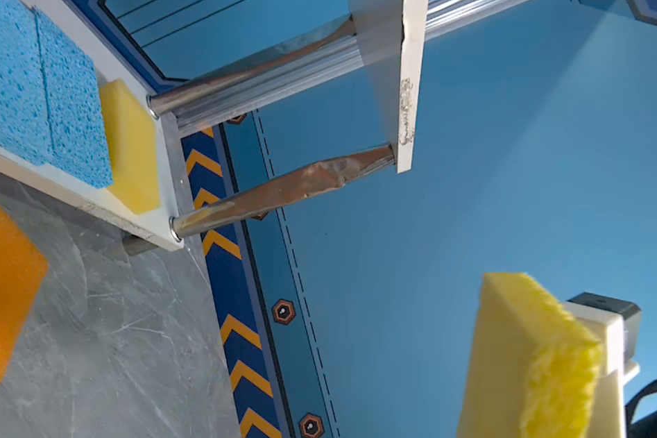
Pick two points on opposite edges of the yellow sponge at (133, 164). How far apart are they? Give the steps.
Real size ≈ 12.4 cm
Edge pixels: (125, 84), (138, 213)
Apparent size = √((138 − 125)² + (213 − 84)²) = 130 px
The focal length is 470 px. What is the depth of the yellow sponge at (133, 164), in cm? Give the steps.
Distance = focal length × real size / apparent size = 470 × 12.4 / 130 = 44.8 cm
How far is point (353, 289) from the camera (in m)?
0.84
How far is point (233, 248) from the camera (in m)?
0.91
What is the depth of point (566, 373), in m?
0.12
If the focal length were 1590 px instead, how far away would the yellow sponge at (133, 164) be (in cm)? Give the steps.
Distance = focal length × real size / apparent size = 1590 × 12.4 / 130 = 151.7 cm
